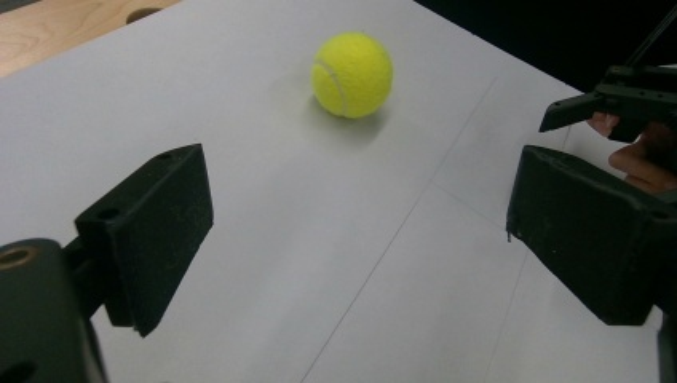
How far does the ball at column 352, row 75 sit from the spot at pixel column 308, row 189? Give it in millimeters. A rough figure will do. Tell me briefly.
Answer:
roughly 90 mm
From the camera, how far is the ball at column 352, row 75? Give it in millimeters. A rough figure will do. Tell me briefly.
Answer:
256 mm.
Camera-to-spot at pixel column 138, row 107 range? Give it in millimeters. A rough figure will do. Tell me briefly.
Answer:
Its depth is about 262 mm.
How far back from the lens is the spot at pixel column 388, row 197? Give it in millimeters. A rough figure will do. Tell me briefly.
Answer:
Roughly 269 mm from the viewpoint.
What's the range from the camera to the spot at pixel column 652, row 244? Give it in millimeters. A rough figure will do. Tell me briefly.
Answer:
About 60 mm.
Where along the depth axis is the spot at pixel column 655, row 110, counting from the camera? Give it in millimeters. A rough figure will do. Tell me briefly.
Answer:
247 mm from the camera.
